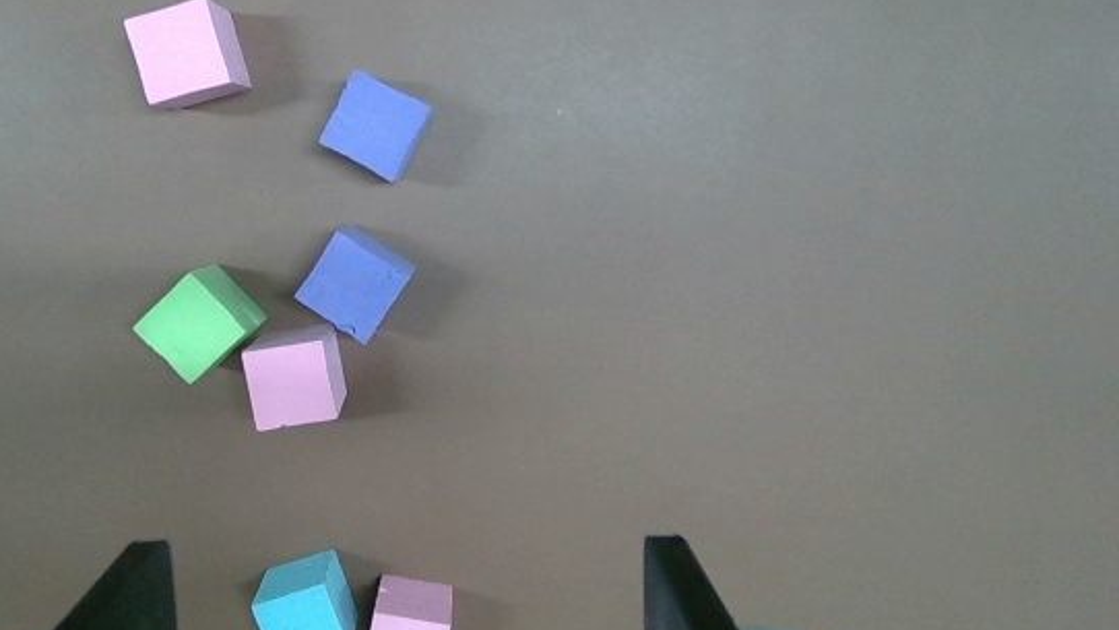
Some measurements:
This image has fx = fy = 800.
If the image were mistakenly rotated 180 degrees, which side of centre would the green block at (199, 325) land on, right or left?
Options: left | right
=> right
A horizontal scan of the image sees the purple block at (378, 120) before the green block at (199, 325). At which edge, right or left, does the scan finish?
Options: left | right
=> left
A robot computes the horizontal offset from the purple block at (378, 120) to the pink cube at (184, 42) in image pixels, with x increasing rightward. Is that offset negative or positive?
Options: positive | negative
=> negative
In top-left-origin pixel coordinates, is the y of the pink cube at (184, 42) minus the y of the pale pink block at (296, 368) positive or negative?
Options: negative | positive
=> negative
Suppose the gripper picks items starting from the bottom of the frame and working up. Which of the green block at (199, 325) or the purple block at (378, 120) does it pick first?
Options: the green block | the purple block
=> the green block
